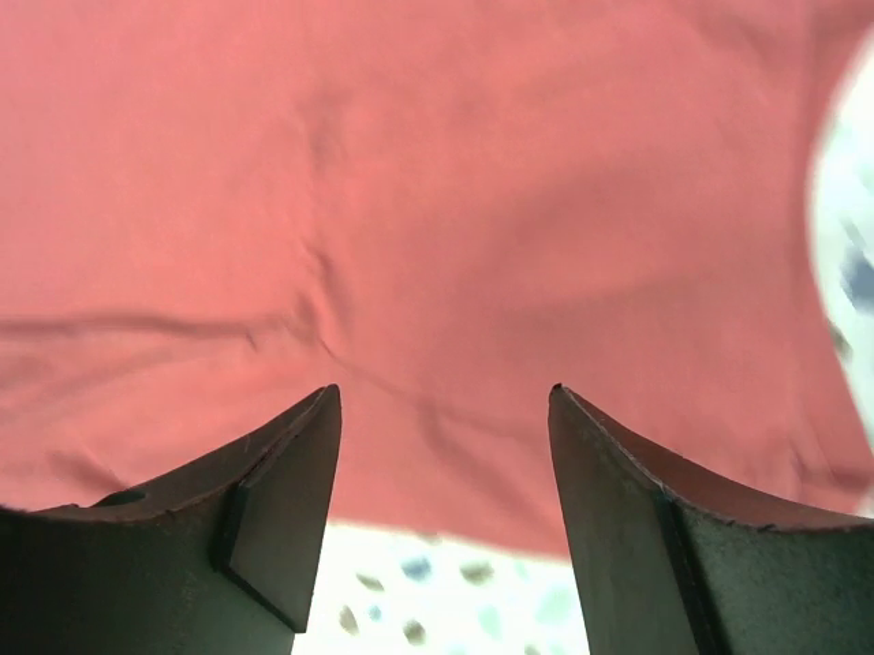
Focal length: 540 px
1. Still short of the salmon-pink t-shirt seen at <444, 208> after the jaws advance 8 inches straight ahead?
no
